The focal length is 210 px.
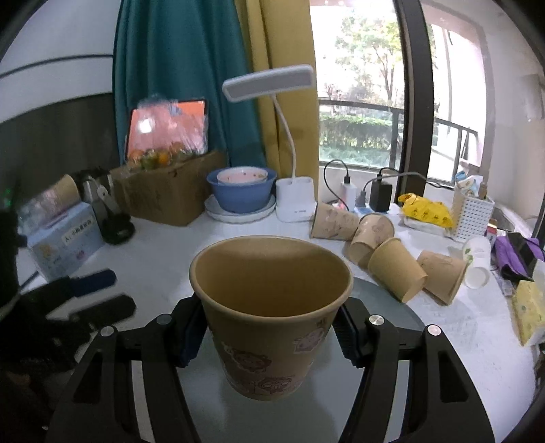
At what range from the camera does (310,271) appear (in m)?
0.11

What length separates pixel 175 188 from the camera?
15.75 inches

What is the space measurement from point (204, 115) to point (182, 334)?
1.846ft

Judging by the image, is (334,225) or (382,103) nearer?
(334,225)

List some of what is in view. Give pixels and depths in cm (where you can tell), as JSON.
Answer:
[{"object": "brown paper cup", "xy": [271, 307], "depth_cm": 12.6}, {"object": "desk lamp", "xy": [295, 201], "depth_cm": 48.8}, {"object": "cardboard box", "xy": [170, 191], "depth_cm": 40.1}, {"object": "tissue box", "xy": [65, 235]}, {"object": "white basket", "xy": [472, 215]}, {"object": "grey round mat", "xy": [385, 307], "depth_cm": 24.1}]

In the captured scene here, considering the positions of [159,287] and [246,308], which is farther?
[159,287]

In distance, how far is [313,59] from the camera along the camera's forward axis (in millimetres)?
344

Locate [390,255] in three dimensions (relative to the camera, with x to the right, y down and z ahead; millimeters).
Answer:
(170, 45, 261)

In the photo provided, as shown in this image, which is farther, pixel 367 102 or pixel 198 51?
pixel 367 102

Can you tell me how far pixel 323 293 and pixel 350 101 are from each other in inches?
77.90

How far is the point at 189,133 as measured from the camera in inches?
18.78

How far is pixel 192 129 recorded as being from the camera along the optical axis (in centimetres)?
47.9

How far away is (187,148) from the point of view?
475 millimetres

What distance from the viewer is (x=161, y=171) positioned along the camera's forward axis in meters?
0.40

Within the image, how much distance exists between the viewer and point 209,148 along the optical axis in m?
0.57

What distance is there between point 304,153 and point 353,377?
448 mm

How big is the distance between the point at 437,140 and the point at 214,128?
2286 millimetres

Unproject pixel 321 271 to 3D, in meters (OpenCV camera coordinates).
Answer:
(0.027, 0.025, 0.105)
